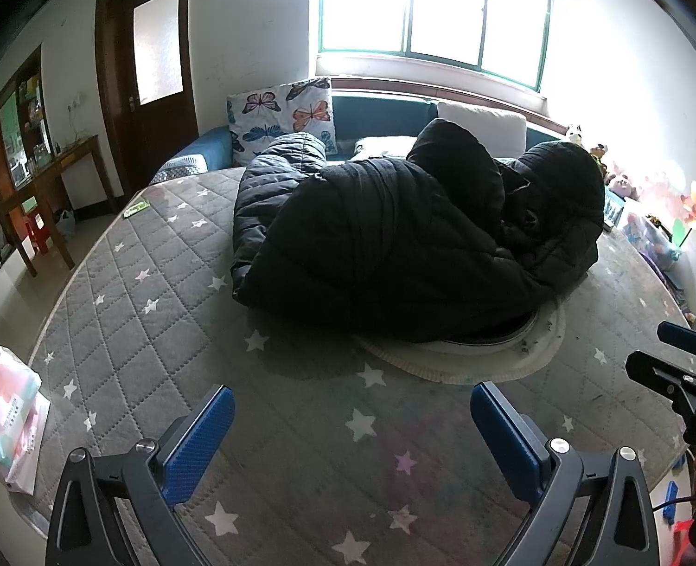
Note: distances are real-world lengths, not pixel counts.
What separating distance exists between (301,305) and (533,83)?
10.827 ft

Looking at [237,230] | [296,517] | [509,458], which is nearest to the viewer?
[509,458]

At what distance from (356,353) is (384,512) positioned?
0.14 meters

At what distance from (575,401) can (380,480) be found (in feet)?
0.69

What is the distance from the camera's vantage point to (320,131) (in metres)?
1.49

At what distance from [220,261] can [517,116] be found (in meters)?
1.96

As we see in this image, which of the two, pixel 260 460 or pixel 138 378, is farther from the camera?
pixel 138 378

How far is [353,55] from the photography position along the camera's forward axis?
1825 mm

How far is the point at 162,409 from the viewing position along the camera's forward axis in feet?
0.65

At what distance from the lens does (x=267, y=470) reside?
17.2 cm

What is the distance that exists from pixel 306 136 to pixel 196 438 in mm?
605

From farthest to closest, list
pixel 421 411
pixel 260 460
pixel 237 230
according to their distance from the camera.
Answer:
pixel 237 230 → pixel 421 411 → pixel 260 460

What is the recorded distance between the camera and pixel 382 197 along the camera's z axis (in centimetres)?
19.9

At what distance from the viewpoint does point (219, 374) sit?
0.751 feet

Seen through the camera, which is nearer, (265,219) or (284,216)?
(284,216)

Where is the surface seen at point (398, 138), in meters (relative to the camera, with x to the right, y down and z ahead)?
(0.274, -0.812, 1.448)

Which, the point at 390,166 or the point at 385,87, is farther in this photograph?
the point at 385,87

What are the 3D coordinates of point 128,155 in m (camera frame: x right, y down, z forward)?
(-1.867, -1.121, 1.729)

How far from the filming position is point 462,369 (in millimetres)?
237

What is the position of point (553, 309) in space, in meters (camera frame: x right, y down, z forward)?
(0.260, 0.029, 0.295)

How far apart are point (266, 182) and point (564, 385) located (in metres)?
0.41

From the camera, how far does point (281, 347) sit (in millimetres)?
253

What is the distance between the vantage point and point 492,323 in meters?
0.25
